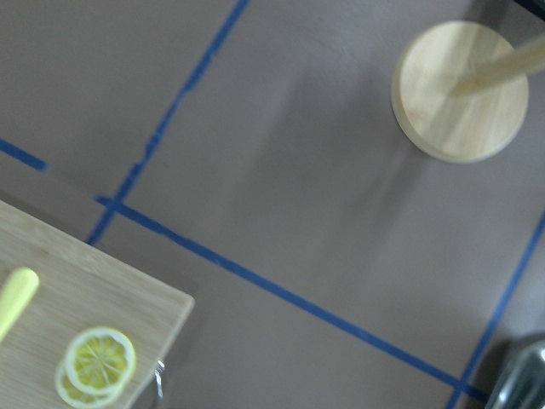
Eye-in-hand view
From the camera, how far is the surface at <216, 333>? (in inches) It's about 15.0 inches away.
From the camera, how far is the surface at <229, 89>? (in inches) It's about 15.3 inches away.
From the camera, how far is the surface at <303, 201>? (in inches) It's about 15.6 inches away.
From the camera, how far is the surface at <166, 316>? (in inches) It's about 14.2 inches away.
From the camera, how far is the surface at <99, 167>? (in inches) It's about 14.6 inches away.
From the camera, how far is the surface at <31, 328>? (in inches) It's about 13.6 inches away.
